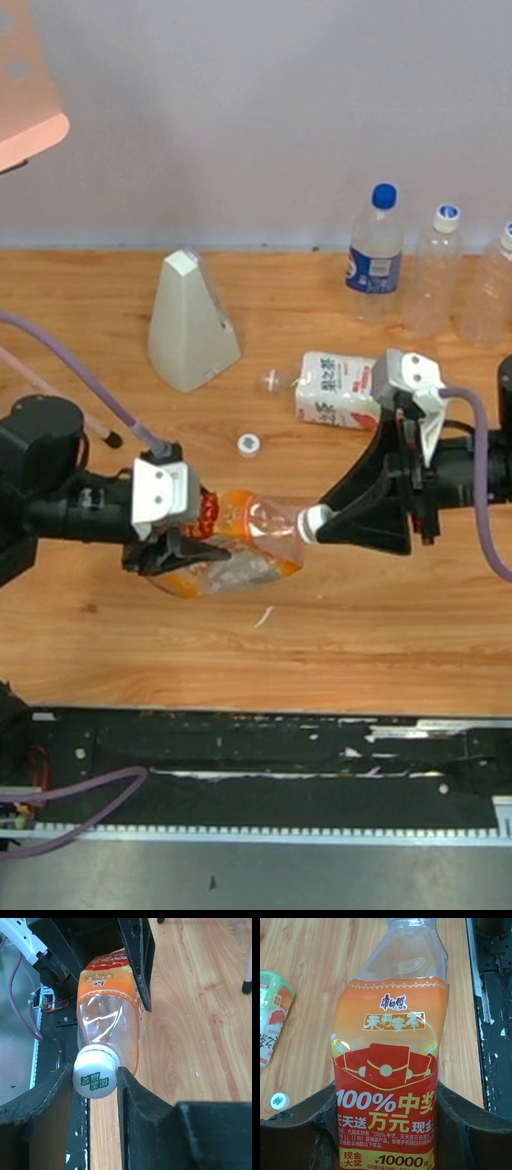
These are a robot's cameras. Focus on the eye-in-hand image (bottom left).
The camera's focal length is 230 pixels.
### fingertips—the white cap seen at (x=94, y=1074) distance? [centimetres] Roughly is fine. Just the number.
1

